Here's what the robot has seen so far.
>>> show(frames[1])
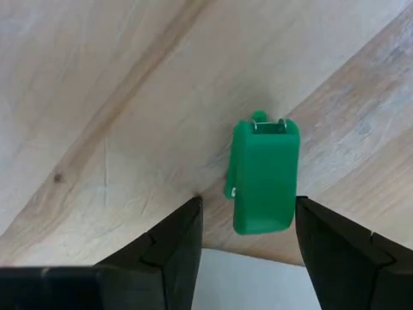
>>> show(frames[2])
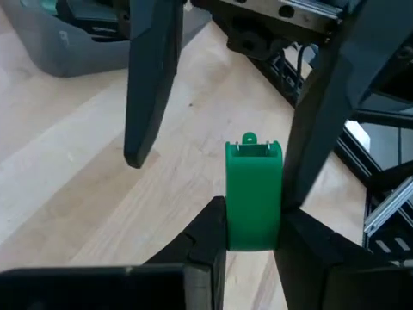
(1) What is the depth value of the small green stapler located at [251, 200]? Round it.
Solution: 9 centimeters
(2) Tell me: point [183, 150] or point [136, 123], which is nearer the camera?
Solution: Point [136, 123]
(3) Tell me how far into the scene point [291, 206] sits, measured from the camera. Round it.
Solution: 9 centimeters
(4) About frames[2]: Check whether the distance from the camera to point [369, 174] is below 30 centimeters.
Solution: Nope
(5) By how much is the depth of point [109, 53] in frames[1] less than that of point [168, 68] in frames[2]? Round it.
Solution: 3 centimeters
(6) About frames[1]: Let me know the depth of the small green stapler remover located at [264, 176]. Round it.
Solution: 8 centimeters
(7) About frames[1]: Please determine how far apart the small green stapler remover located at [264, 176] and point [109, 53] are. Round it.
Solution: 5 centimeters
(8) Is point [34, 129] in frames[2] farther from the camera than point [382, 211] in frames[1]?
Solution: Yep
